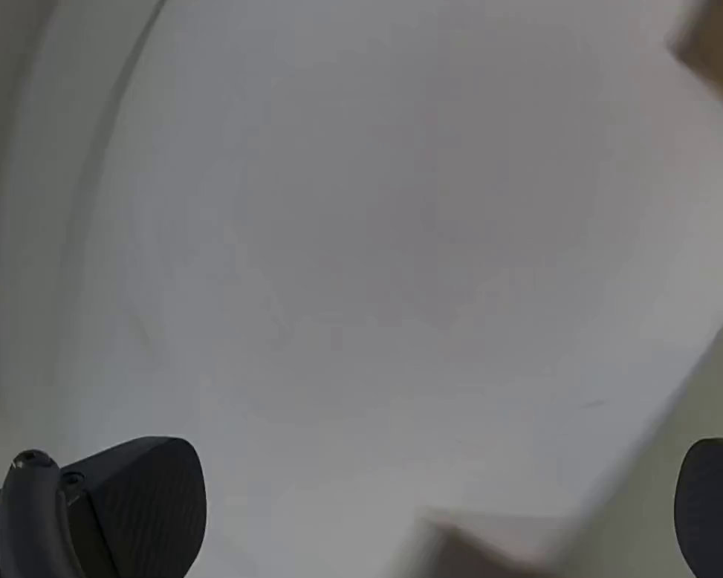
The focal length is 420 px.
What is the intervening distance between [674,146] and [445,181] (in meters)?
0.634

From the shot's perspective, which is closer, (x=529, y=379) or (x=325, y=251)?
(x=529, y=379)

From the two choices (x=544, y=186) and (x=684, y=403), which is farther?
(x=544, y=186)

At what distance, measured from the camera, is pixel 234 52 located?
4.871 ft

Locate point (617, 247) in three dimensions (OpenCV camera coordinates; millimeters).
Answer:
(640, -95, 923)

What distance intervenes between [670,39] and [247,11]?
1.537 m

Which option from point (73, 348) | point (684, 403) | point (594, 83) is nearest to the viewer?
point (684, 403)

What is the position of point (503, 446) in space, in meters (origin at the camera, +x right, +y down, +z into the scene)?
(0.392, 0.465, 1.124)

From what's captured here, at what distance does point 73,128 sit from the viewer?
1.808m

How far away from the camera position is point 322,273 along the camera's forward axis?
135.5 centimetres

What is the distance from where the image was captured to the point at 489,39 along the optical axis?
3.347 ft

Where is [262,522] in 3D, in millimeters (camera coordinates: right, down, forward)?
(-461, 1015, 1665)

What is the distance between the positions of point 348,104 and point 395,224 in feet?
1.391

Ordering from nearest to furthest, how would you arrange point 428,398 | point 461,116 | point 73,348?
1. point 461,116
2. point 428,398
3. point 73,348

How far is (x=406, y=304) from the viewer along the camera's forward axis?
1223mm

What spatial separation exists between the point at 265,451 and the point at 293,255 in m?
0.782

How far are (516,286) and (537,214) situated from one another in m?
0.200

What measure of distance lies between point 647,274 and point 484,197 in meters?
0.482

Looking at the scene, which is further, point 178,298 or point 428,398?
point 178,298

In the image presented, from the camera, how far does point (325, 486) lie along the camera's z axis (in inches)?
57.46

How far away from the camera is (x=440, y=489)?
1.237m

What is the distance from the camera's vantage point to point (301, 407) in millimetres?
1461

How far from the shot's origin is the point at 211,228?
1591 millimetres
